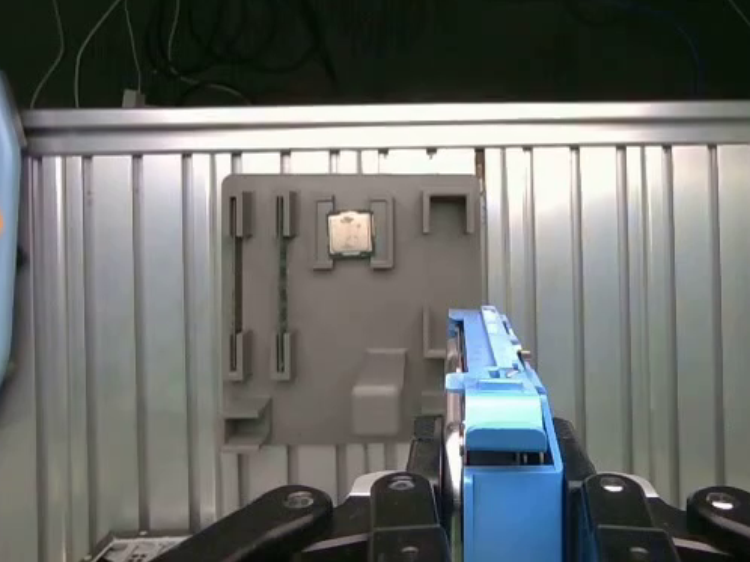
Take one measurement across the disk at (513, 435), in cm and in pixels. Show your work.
Real size ≈ 2.6 cm
Endpoints: (445, 439), (557, 433)
Size in pixels = √((557 - 445)² + (439 - 433)²) = 112 px
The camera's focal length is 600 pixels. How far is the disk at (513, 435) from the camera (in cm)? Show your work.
Distance from the camera = focal length · real size / size in pixels = 600 · 2.6 / 112 = 13.9 cm
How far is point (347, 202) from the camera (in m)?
0.475
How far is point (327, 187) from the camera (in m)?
0.477
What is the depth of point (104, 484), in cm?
47.7
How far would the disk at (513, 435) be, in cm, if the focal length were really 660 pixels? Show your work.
Distance from the camera = focal length · real size / size in pixels = 660 · 2.6 / 112 = 15.3 cm
